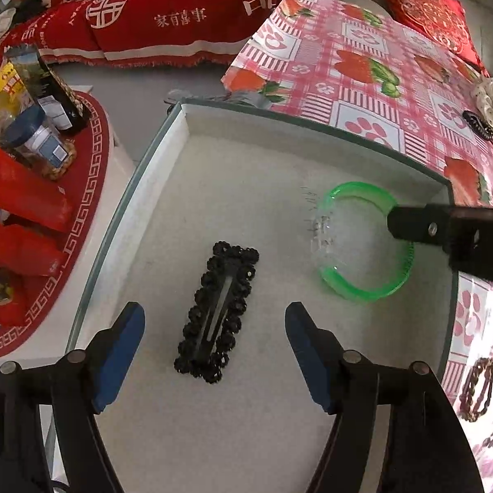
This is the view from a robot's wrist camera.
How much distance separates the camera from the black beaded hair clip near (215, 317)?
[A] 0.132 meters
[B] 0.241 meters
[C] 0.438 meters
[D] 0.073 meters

A

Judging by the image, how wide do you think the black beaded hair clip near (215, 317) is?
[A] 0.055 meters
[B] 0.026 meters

B

